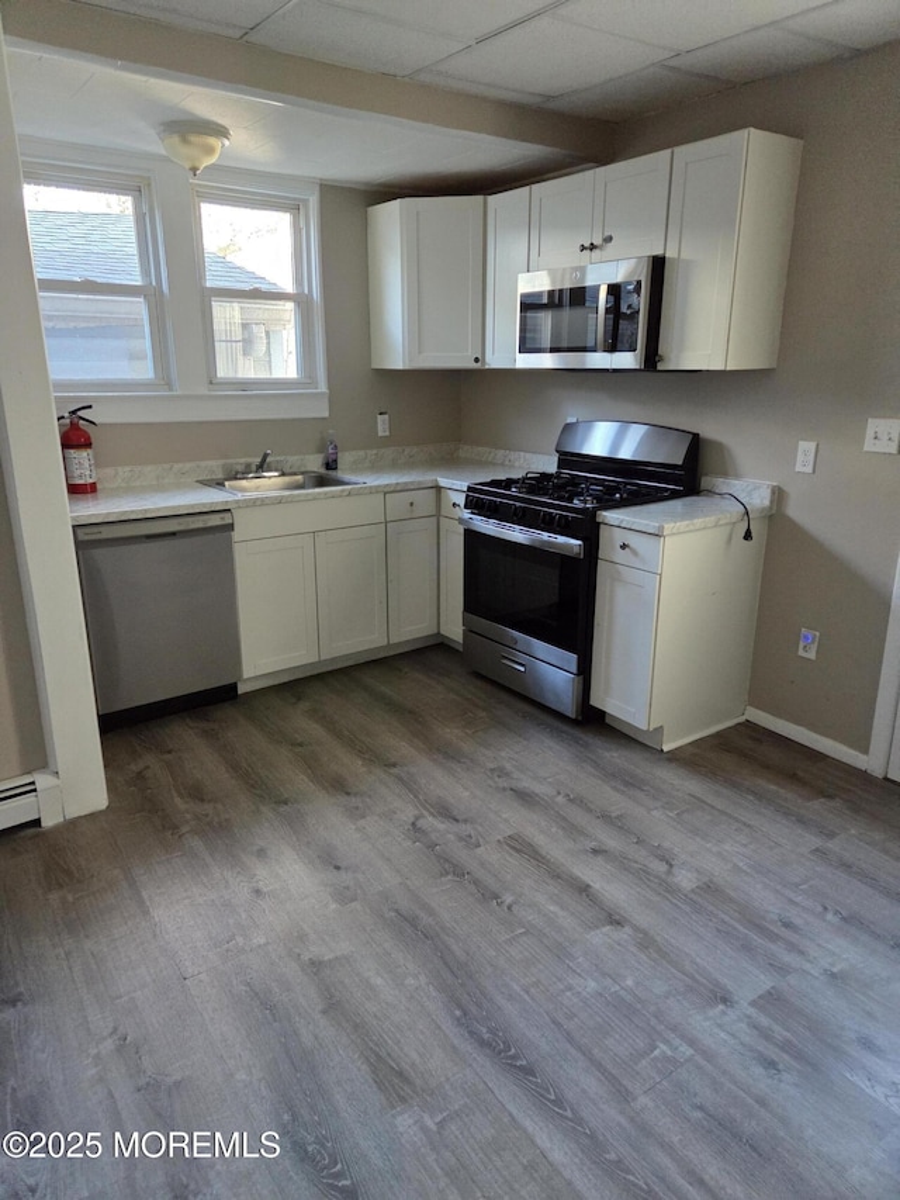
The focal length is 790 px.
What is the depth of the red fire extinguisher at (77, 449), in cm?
334.0
